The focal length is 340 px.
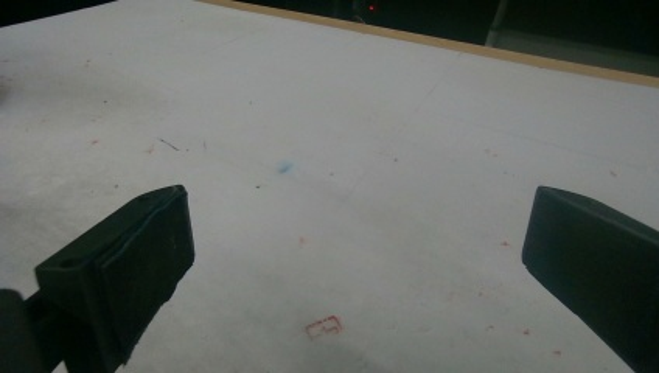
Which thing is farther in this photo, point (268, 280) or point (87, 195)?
point (87, 195)

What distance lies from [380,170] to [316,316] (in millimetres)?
106

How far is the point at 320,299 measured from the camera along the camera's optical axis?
0.15 metres

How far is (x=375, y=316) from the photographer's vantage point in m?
0.14

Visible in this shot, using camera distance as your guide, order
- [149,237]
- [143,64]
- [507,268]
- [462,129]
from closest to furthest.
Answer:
1. [149,237]
2. [507,268]
3. [462,129]
4. [143,64]

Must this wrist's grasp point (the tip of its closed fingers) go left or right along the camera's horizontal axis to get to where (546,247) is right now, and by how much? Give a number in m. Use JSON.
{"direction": "right", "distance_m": 0.045}

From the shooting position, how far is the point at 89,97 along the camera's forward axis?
0.930 feet

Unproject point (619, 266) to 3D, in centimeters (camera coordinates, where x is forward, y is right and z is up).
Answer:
(6.8, 5.9, -1.6)

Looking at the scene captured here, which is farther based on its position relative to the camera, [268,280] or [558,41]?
[558,41]

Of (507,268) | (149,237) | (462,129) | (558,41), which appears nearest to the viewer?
(149,237)

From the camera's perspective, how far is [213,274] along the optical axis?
0.16m

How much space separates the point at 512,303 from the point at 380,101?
7.46 inches

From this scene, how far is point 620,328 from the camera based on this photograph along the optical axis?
0.07 metres

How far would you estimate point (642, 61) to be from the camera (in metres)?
1.18

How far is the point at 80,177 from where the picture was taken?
0.20 meters

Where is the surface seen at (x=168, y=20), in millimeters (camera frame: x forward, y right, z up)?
(448, -214, 221)

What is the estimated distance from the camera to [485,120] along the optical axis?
0.27 m

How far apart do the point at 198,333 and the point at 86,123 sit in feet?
0.68

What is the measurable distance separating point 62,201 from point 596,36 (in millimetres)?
1661

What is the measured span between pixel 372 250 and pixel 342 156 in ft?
0.26

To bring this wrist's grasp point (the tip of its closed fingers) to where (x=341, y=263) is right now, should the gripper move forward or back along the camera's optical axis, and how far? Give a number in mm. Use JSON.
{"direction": "forward", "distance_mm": 50}

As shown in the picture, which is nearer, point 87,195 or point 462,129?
point 87,195

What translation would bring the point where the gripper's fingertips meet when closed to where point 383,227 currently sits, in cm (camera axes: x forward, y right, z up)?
(6.7, 2.0, -1.5)

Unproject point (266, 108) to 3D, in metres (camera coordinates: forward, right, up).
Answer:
(0.275, -0.051, 0.064)

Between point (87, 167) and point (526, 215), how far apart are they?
26.8 centimetres

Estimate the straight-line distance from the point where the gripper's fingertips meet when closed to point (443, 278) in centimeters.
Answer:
7.3

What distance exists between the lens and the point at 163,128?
0.25 metres
